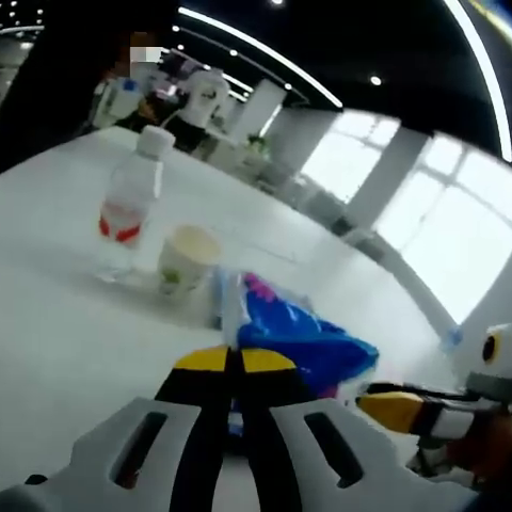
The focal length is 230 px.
How long is the white cup @ 193,266, measured along its longest visible side? Use centimeters. Spell it out.
Nine centimetres
Would you say the white cup @ 193,266 is wider than 3 centimetres? Answer yes or no.
Yes
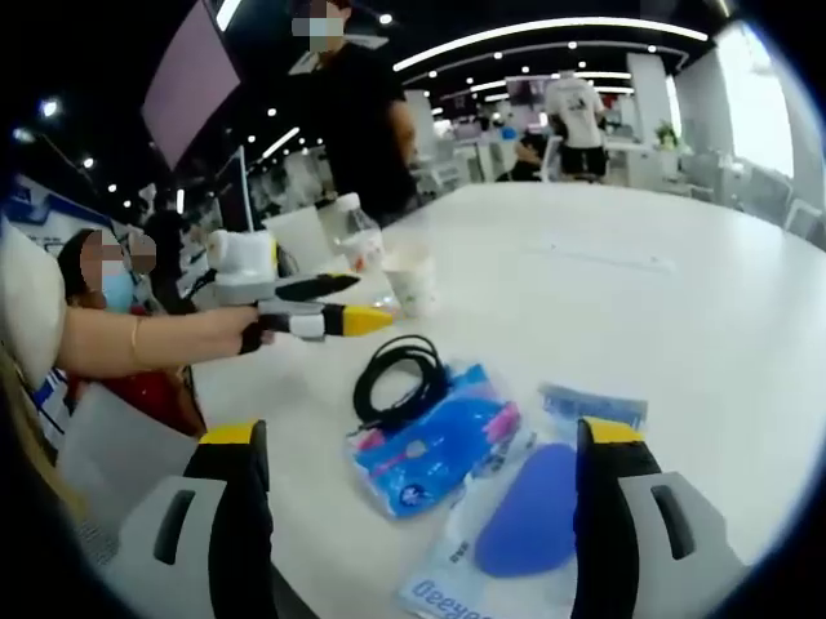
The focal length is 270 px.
How long is the white paper cup @ 414,277, measured along its longest visible side? Use centimeters. Spell it out.
Ten centimetres
Would you say the white paper cup @ 414,277 is wider than 4 centimetres? Answer yes or no.
Yes
